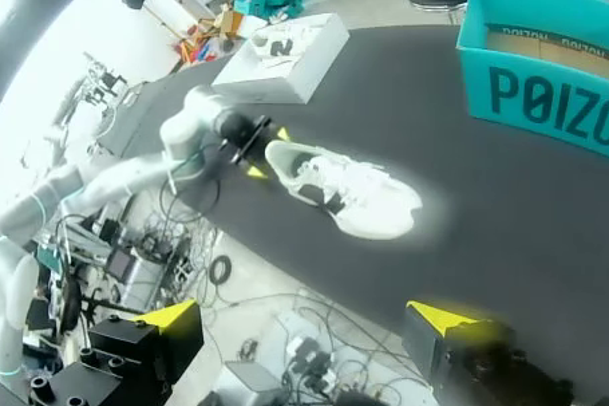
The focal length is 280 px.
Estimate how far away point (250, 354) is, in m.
1.339
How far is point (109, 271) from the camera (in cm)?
171.7
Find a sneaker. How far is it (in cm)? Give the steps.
Location: (350, 190)
Opposite edges: (331, 216), (350, 158)
Apparent size = √((350 − 331)² + (216 − 158)²) = 61 px
Physical size ≈ 9.4 cm
Distance from the camera = focal length × physical size / apparent size = 280 × 9.4 / 61 = 43.1 cm
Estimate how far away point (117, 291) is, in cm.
177.2
